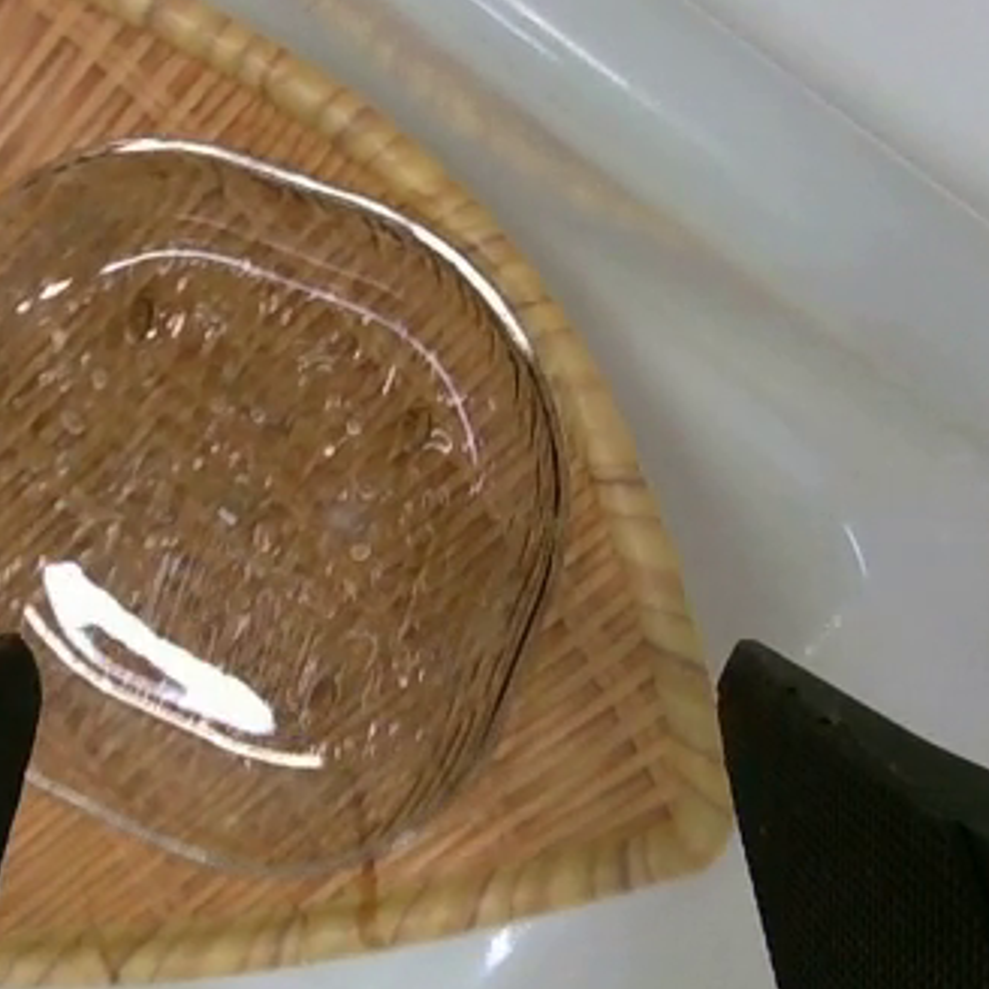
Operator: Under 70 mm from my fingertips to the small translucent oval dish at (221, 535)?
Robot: No
